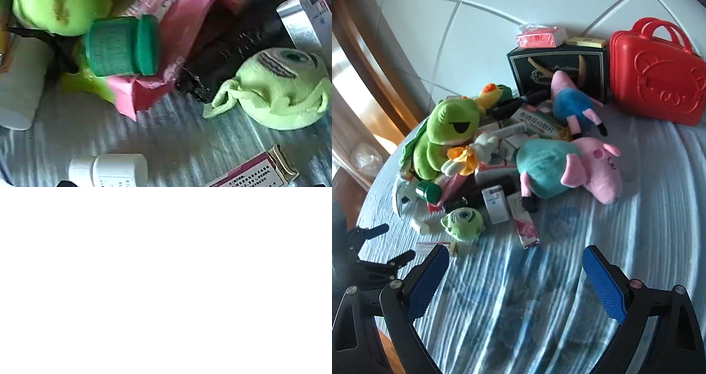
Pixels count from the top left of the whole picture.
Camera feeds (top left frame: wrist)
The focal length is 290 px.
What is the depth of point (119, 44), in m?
0.171
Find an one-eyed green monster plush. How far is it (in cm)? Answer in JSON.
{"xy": [276, 87], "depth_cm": 17.1}
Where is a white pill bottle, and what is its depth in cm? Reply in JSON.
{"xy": [113, 174], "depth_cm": 17.8}
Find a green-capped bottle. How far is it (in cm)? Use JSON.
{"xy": [125, 47], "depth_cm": 17.1}
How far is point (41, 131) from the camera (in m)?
0.225
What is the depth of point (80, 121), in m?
0.228
